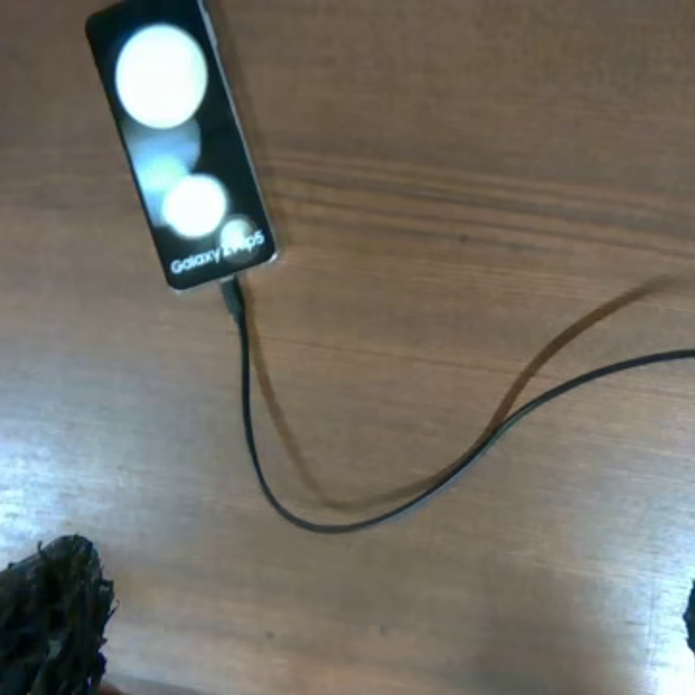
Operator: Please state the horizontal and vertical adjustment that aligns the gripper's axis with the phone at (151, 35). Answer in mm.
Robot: Left by 145 mm, up by 85 mm
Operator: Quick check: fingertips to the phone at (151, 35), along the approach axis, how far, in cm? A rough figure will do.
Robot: About 32 cm
